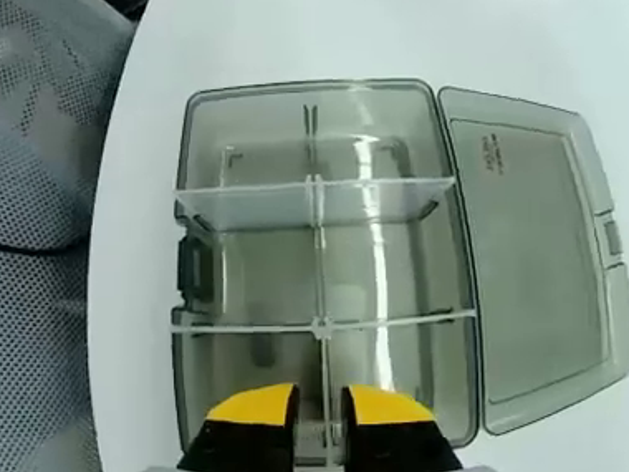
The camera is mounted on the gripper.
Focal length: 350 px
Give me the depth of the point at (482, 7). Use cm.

about 22.9 centimeters

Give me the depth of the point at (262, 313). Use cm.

about 16.9 centimeters

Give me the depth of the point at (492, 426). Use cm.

about 11.9 centimeters

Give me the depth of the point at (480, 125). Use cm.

about 16.6 centimeters

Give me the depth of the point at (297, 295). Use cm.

about 17.2 centimeters

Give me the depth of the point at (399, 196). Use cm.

about 14.6 centimeters

